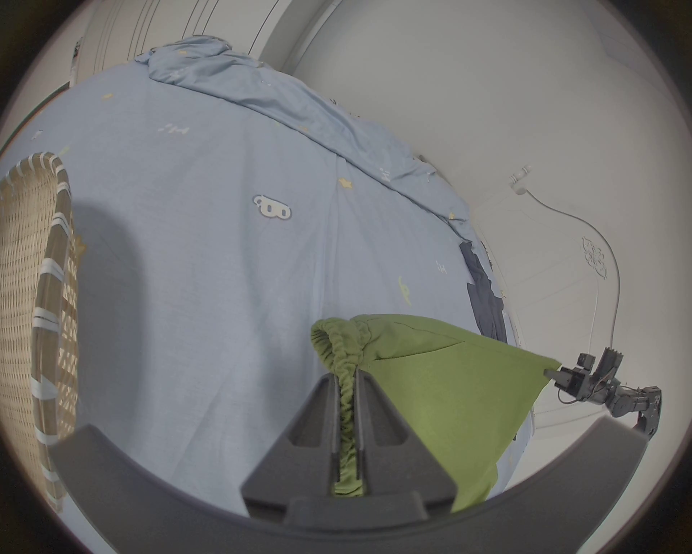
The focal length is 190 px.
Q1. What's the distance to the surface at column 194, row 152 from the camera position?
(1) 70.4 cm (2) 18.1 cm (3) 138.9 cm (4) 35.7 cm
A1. 2

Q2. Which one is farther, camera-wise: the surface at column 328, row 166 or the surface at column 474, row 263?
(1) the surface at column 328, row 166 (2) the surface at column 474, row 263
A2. 2

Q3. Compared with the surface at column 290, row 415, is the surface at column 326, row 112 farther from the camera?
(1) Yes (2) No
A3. 1

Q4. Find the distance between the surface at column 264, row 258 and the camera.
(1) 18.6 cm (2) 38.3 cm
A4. 1

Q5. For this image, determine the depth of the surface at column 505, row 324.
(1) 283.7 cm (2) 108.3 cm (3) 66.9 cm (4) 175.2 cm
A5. 3

